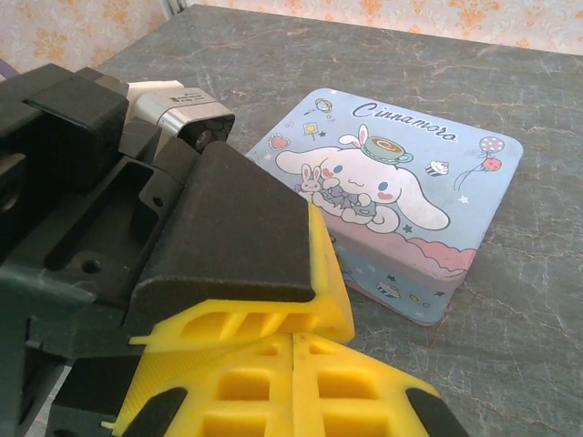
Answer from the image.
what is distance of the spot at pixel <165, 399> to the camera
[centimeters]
around 6.1cm
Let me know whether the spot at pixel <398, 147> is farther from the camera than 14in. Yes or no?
no
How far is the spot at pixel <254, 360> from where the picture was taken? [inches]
around 2.9in
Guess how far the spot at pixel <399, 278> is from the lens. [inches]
around 8.6in
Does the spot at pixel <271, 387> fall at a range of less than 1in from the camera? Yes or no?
no
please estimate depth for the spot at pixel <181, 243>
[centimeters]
around 7.0cm
